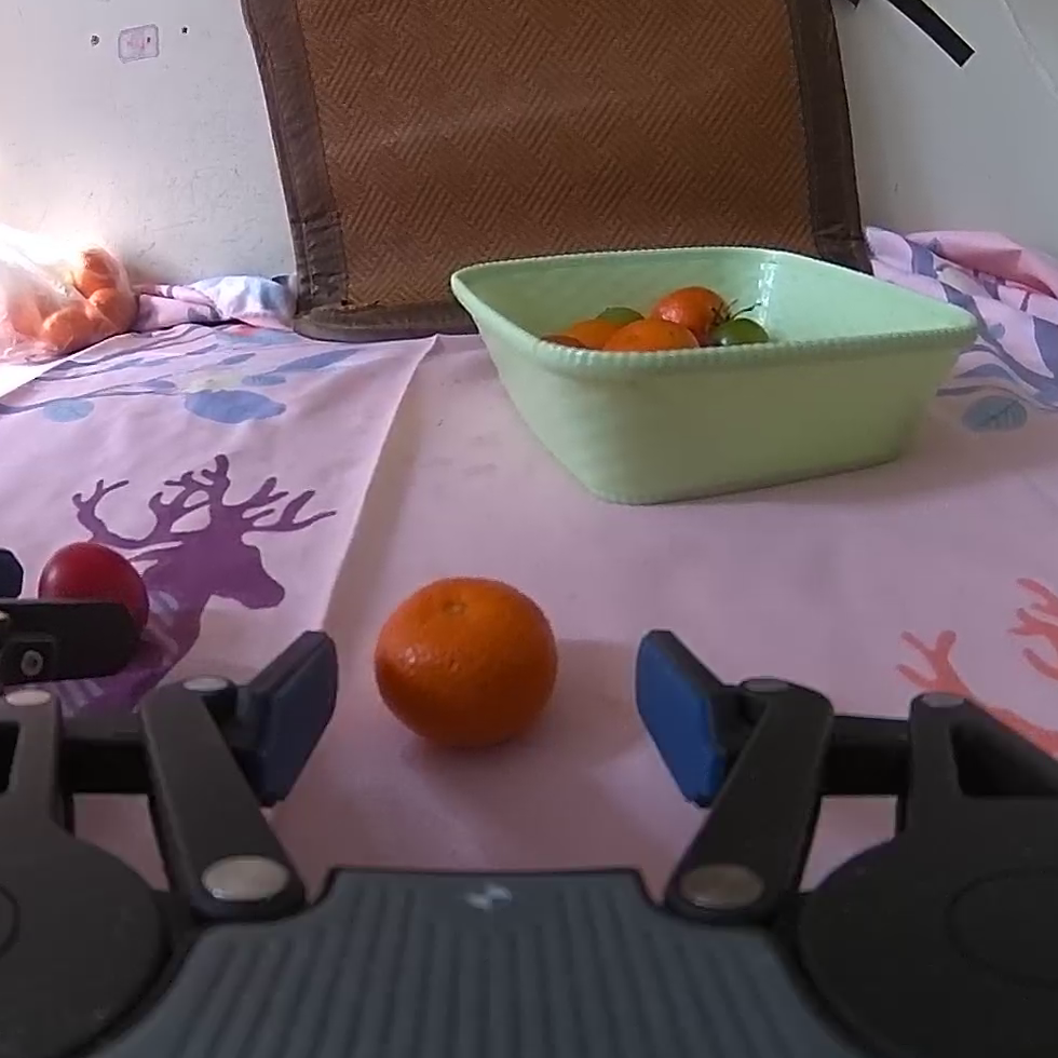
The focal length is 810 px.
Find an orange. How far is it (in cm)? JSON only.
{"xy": [468, 650], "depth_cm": 15.3}
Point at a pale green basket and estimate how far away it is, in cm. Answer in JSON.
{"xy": [852, 367], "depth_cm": 22.5}
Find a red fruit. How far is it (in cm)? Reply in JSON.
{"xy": [83, 572], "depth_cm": 18.4}
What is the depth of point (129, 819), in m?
0.130
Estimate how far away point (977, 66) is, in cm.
44.9
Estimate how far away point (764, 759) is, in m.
0.074
